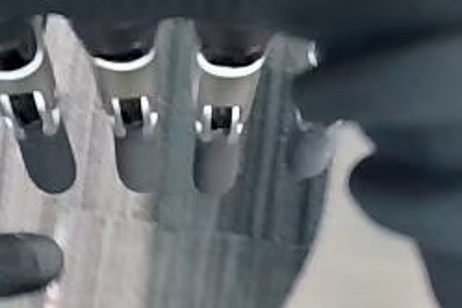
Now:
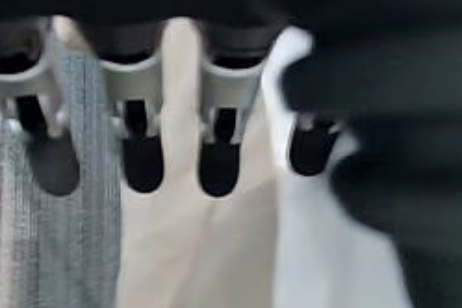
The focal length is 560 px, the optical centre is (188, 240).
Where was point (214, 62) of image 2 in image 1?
on the gripper
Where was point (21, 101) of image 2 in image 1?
on the gripper
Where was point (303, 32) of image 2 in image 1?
on the gripper
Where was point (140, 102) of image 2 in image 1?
on the gripper
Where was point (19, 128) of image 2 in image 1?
on the gripper
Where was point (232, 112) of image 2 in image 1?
on the gripper
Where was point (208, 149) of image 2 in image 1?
on the gripper
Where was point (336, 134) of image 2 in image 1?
on the gripper
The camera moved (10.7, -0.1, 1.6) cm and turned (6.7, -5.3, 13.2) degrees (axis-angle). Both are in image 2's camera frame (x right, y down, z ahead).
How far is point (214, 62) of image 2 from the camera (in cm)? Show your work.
In image 1: it moves with the camera, so can't triangulate
Estimated depth ≈ 13.1 cm
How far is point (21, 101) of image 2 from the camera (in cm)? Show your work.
In image 1: it moves with the camera, so can't triangulate
Estimated depth ≈ 13.4 cm
